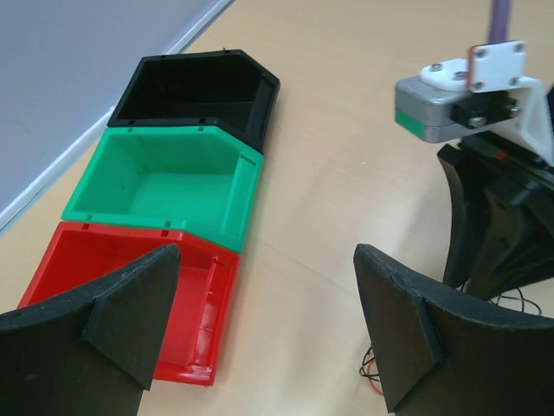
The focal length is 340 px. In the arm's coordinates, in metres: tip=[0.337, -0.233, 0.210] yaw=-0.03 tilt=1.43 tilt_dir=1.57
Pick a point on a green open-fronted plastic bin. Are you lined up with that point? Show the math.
Green open-fronted plastic bin: at (187, 179)
Going straight down, the gripper lands at: (320, 336)
Error right in the image ~ -0.153 m
Error up in the image ~ 0.194 m
Image right, in the arm's axes = (cos(yaw), sin(yaw)) = (cos(-0.03), sin(-0.03)) = (1.000, -0.030)
Image up, in the arm's axes = (-sin(yaw), cos(yaw)) = (0.030, 1.000)
Move = error right * image right + error up * image up = -0.153 * (1.000, -0.030) + 0.194 * (0.030, 1.000) = (-0.147, 0.199) m
Target = tip + move = (0.337, -0.233) + (-0.147, 0.199) = (0.190, -0.034) m
Length of the move = sqrt((-0.147)**2 + 0.199**2) = 0.247 m
Lined up (within 0.02 m)? 0.247 >= 0.02, so no
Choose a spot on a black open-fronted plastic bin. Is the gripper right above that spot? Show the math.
Black open-fronted plastic bin: at (220, 88)
Going straight down, the gripper lands at: (320, 336)
Error right in the image ~ -0.109 m
Error up in the image ~ 0.319 m
Image right, in the arm's axes = (cos(yaw), sin(yaw)) = (cos(-0.03), sin(-0.03)) = (1.000, -0.030)
Image up, in the arm's axes = (-sin(yaw), cos(yaw)) = (0.030, 1.000)
Move = error right * image right + error up * image up = -0.109 * (1.000, -0.030) + 0.319 * (0.030, 1.000) = (-0.099, 0.322) m
Target = tip + move = (0.337, -0.233) + (-0.099, 0.322) = (0.238, 0.089) m
Length of the move = sqrt((-0.099)**2 + 0.322**2) = 0.337 m
Lined up (within 0.02 m)? 0.337 >= 0.02, so no
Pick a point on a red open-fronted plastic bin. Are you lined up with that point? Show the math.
Red open-fronted plastic bin: at (83, 251)
Going straight down, the gripper lands at: (320, 336)
Error right in the image ~ -0.236 m
Error up in the image ~ 0.085 m
Image right, in the arm's axes = (cos(yaw), sin(yaw)) = (cos(-0.03), sin(-0.03)) = (1.000, -0.030)
Image up, in the arm's axes = (-sin(yaw), cos(yaw)) = (0.030, 1.000)
Move = error right * image right + error up * image up = -0.236 * (1.000, -0.030) + 0.085 * (0.030, 1.000) = (-0.233, 0.092) m
Target = tip + move = (0.337, -0.233) + (-0.233, 0.092) = (0.104, -0.141) m
Length of the move = sqrt((-0.233)**2 + 0.092**2) = 0.251 m
Lined up (within 0.02 m)? 0.251 >= 0.02, so no
